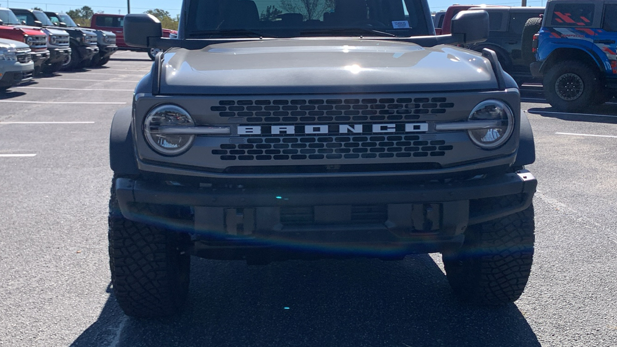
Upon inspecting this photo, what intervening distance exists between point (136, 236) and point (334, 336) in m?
1.05

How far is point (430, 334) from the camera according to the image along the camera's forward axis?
11.5 feet

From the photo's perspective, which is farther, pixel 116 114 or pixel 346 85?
pixel 116 114

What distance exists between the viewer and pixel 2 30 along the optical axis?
17.4 metres

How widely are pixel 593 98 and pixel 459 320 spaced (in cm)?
1010

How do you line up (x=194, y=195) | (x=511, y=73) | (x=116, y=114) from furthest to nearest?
(x=511, y=73)
(x=116, y=114)
(x=194, y=195)

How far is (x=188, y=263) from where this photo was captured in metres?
3.69

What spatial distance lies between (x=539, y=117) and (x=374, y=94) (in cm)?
984

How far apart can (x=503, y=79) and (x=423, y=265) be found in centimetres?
167

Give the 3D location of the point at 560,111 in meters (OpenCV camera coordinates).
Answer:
(4.59, -1.12, 12.95)

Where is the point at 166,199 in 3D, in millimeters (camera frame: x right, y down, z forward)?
(-581, 104, 2970)

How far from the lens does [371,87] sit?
3.01m

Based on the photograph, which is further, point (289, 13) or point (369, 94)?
point (289, 13)

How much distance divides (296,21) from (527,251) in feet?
6.65

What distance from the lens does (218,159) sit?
9.81 feet

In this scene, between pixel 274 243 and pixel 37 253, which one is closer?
pixel 274 243

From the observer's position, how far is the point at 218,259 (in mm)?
3351

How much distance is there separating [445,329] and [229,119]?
4.97ft

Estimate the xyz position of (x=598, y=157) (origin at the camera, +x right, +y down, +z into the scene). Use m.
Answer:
(3.41, -0.19, 8.35)

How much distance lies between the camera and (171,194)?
117 inches

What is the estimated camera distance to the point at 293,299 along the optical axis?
13.0 ft

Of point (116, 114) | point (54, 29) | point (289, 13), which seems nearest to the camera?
point (116, 114)

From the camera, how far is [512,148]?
315cm
